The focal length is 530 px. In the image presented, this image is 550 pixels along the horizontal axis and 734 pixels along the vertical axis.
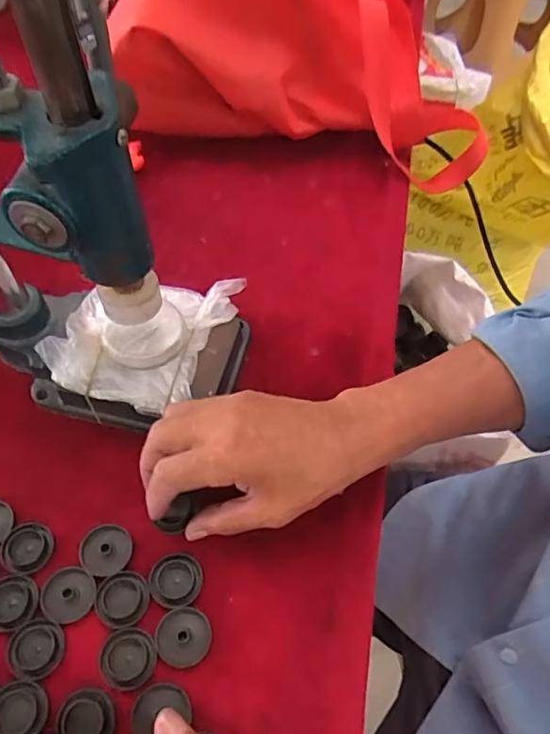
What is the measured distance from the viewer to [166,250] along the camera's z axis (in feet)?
1.655

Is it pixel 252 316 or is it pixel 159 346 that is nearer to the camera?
pixel 159 346

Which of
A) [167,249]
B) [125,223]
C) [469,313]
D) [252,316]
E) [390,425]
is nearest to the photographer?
[125,223]

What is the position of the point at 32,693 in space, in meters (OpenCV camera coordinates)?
(-0.140, 0.188, 0.290)

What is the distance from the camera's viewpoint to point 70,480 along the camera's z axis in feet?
1.224

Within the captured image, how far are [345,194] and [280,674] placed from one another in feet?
1.416

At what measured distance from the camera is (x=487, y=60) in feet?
5.514

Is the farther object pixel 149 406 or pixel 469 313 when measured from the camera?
pixel 469 313

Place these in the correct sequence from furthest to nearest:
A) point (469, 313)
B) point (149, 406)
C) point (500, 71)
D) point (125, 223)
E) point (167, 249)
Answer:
point (500, 71), point (469, 313), point (167, 249), point (149, 406), point (125, 223)

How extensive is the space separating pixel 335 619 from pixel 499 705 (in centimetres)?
16.2

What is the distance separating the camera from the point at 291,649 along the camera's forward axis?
1.016 feet

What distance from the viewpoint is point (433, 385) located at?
1.150 feet

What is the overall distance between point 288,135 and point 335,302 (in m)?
0.207

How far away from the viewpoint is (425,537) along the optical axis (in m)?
0.527

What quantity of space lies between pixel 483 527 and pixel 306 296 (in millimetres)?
279

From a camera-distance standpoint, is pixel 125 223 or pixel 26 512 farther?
pixel 26 512

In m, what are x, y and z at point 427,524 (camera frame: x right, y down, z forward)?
(0.156, 0.162, 0.535)

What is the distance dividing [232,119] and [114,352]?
0.311m

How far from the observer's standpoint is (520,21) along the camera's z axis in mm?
1652

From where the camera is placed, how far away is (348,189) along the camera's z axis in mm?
546

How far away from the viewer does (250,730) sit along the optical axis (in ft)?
0.939

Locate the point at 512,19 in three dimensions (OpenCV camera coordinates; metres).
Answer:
(0.699, -1.016, 1.658)

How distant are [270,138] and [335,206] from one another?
0.351ft
